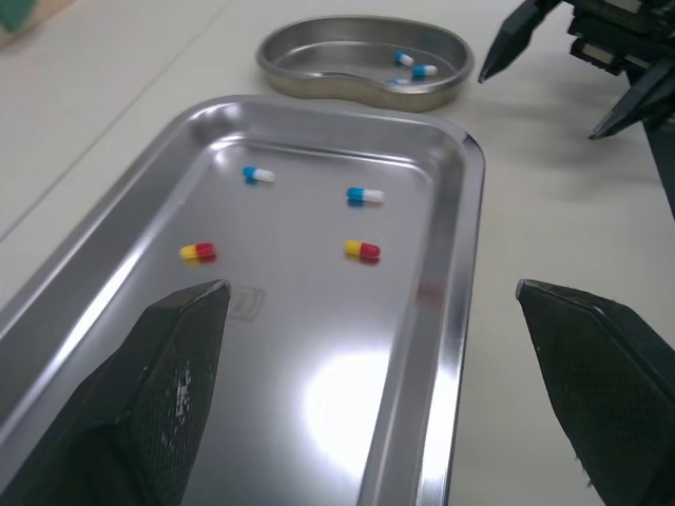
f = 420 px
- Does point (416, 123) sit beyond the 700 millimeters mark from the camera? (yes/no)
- No.
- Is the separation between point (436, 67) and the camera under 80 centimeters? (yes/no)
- Yes.
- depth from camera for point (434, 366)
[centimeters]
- Its depth is about 17 centimeters.
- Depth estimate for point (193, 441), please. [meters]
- Looks like 0.07 meters.
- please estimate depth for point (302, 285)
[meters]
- About 0.23 meters from the camera.
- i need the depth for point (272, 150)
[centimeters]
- I'd say 30 centimeters.
